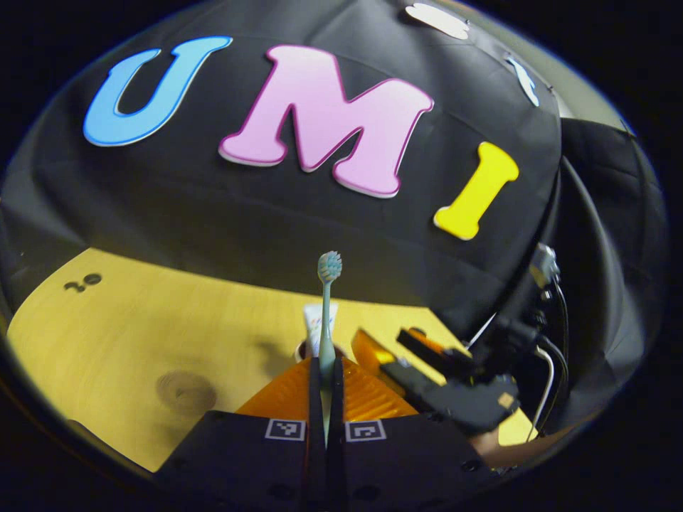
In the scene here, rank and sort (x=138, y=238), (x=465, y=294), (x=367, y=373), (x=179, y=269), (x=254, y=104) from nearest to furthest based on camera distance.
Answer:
(x=367, y=373), (x=254, y=104), (x=138, y=238), (x=179, y=269), (x=465, y=294)

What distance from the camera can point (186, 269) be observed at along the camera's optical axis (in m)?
0.456

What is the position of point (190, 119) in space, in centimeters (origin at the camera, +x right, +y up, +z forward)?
(-25.9, 27.8, 26.2)

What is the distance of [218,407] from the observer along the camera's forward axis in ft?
0.693

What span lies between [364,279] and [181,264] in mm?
458

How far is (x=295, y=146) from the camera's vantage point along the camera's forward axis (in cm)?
35.8

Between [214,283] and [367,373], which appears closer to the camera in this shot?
[367,373]

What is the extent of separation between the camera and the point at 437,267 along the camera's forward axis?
0.608 metres

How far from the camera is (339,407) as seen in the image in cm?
7.8

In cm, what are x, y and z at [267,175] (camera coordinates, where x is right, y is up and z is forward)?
(-13.2, 16.9, 37.7)

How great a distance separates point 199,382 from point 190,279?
31.7 centimetres

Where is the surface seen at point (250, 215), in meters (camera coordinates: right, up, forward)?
(-0.178, 0.092, 0.415)

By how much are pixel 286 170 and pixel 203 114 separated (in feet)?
0.675

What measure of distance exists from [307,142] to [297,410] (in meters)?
0.420

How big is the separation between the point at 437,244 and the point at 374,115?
386 mm

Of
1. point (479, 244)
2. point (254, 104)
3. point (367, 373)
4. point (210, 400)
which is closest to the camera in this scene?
point (367, 373)

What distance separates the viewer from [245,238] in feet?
1.458

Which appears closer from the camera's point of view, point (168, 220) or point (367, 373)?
point (367, 373)

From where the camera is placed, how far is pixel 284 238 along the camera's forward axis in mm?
467

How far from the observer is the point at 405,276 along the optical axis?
600 mm

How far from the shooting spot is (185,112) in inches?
9.79

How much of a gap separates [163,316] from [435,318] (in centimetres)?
75.3

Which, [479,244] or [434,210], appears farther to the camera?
[479,244]
